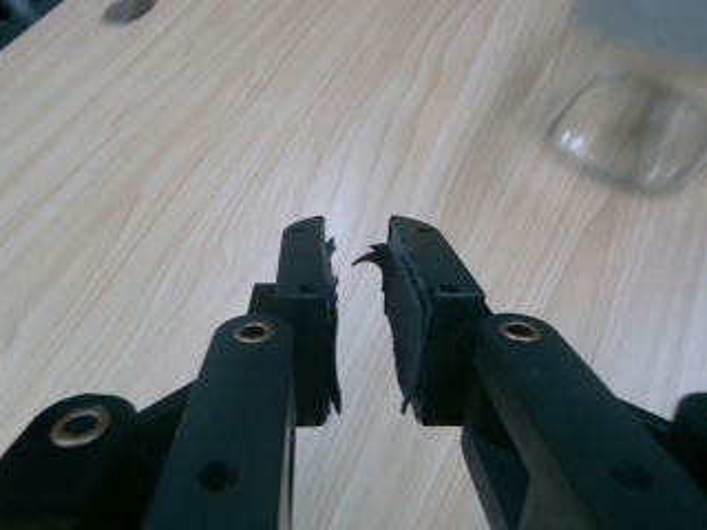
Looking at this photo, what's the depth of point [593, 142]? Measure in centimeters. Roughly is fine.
24 cm
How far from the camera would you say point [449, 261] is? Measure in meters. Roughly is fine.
0.09 m
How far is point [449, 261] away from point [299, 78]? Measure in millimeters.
251 mm
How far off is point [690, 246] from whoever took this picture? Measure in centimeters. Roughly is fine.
21 cm
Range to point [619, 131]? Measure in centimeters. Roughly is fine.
24 cm
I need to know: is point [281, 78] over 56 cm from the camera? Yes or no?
No
